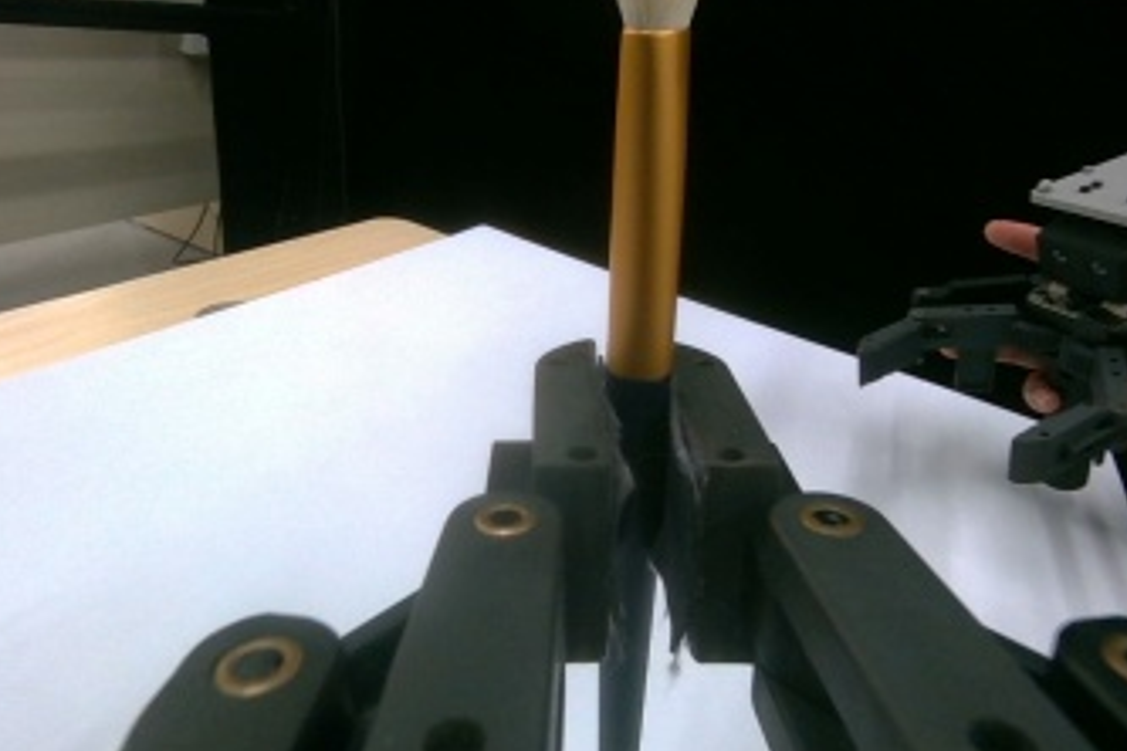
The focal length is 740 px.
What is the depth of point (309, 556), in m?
0.274
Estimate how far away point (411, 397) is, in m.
0.385
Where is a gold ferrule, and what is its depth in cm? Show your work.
Pixel: (651, 109)
Endpoints: (639, 378), (656, 33)
Apparent size = sqrt((656 - 639)^2 + (378 - 33)^2) = 345 px
Physical size ≈ 4.1 cm
Distance from the camera = focal length * physical size / apparent size = 740 * 4.1 / 345 = 8.8 cm
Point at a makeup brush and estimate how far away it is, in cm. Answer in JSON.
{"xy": [648, 224], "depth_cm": 8.7}
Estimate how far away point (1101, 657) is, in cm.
5.3
